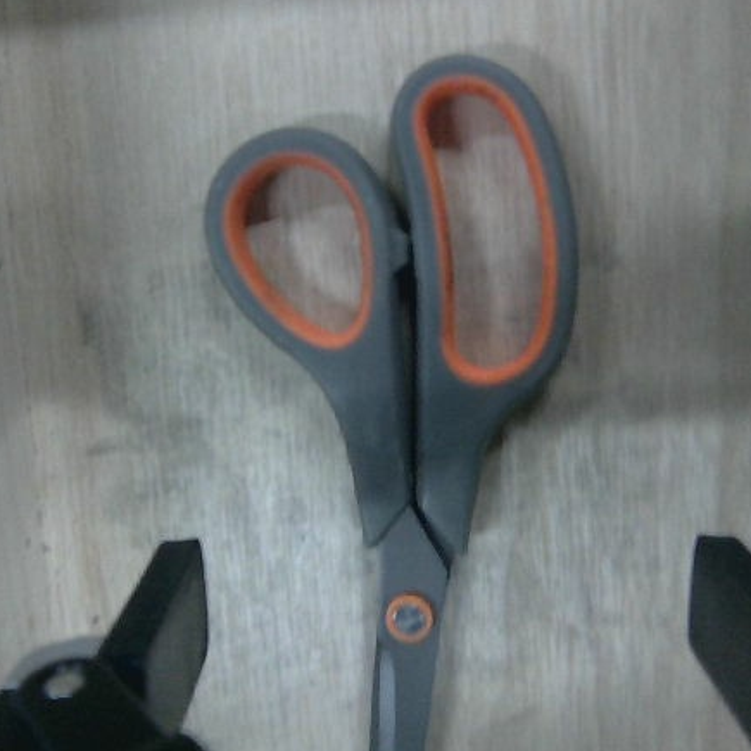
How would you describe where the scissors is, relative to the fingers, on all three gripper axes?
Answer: left 0.2 in, up 0.9 in, forward 0.6 in
